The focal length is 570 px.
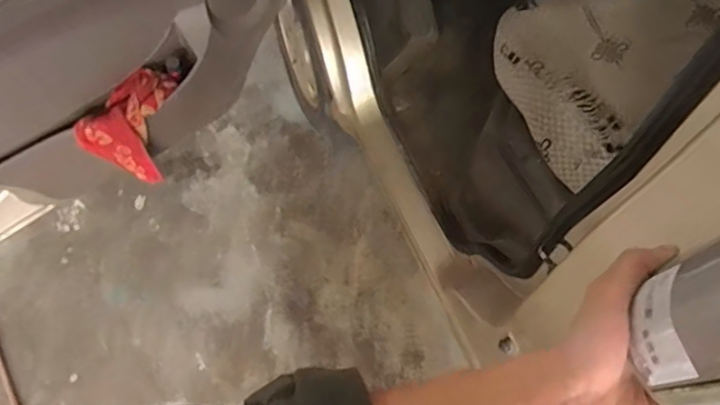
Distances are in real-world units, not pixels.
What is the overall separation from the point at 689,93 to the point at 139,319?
5.110 ft

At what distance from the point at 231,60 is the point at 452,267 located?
2.087 feet

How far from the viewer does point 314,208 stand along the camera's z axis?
188.3cm

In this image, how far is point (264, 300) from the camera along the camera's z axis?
1.592 meters

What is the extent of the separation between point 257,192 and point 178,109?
0.637 meters

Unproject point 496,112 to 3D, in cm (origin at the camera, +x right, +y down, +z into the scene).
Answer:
(24.9, -16.4, 103.3)

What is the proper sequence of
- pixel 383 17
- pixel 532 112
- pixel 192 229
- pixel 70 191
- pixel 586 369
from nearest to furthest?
pixel 586 369 < pixel 532 112 < pixel 70 191 < pixel 383 17 < pixel 192 229

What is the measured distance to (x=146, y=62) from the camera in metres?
1.112

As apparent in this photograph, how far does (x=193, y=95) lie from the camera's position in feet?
3.772

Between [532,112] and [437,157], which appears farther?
[437,157]

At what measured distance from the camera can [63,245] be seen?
168.6cm

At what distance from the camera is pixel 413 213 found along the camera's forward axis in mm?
1587

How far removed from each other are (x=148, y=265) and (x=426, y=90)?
96.6cm

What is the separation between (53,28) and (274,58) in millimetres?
1163

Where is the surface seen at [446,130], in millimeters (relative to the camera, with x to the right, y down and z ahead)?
(204, -170, 1332)

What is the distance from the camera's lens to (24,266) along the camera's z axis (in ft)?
5.390

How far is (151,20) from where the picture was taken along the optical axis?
3.347 ft

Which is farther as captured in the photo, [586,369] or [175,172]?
[175,172]

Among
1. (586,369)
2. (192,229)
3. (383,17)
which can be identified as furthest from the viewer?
(192,229)

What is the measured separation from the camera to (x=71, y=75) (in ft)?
3.372

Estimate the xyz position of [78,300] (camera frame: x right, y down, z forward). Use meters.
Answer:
(-0.818, 0.283, 1.646)

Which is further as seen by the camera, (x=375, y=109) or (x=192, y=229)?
(x=192, y=229)

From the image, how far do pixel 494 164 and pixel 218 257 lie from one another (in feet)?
3.034
